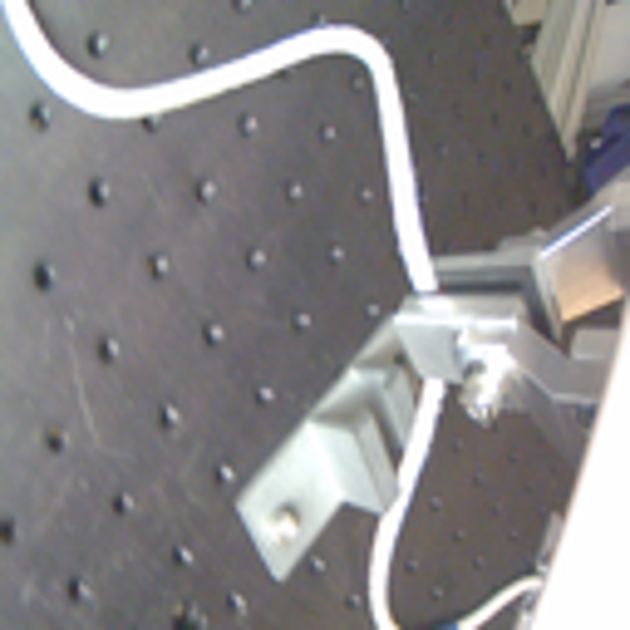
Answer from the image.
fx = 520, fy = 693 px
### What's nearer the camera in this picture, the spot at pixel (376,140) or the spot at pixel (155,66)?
The spot at pixel (155,66)

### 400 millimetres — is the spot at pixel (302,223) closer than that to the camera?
Yes

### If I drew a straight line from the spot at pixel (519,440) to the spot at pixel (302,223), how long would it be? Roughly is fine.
165 millimetres

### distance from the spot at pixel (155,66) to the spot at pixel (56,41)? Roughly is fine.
34 millimetres

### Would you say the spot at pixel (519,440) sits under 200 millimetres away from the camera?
No

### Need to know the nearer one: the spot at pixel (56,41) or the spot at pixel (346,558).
The spot at pixel (56,41)

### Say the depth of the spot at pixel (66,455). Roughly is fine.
139 millimetres

